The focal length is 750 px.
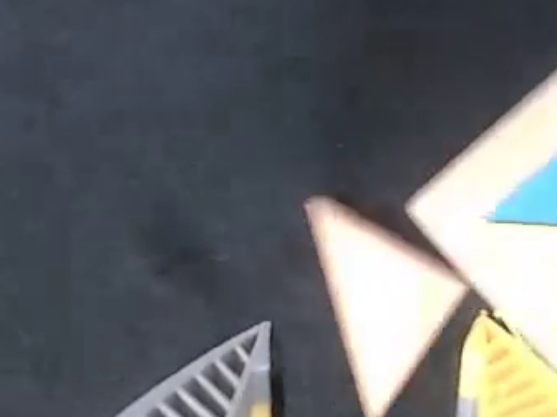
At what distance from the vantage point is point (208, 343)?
165 millimetres

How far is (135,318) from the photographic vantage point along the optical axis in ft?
0.548

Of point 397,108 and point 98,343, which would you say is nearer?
point 397,108

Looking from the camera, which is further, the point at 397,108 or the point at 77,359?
the point at 77,359

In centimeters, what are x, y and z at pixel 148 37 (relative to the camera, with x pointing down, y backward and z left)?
(-3.4, -15.3, 2.6)

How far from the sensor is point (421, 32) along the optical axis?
14.3 cm

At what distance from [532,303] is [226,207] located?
65 mm

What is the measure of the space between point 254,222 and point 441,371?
0.165 feet

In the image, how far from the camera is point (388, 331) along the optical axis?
6.01 inches

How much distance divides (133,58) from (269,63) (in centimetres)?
2.8

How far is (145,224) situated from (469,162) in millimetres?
69

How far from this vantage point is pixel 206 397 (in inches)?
4.27

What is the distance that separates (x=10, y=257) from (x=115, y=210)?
27 mm

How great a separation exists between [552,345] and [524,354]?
38 mm

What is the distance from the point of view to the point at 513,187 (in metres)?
0.143

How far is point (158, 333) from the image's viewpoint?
0.167m

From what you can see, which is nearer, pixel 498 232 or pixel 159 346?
pixel 498 232

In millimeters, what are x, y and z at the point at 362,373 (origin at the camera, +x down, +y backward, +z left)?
(34, -155, -17)

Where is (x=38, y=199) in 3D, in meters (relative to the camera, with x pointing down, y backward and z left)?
(-0.002, -0.165, 0.051)

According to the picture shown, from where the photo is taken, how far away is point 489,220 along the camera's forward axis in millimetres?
145

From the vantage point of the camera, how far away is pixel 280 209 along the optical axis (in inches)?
6.12
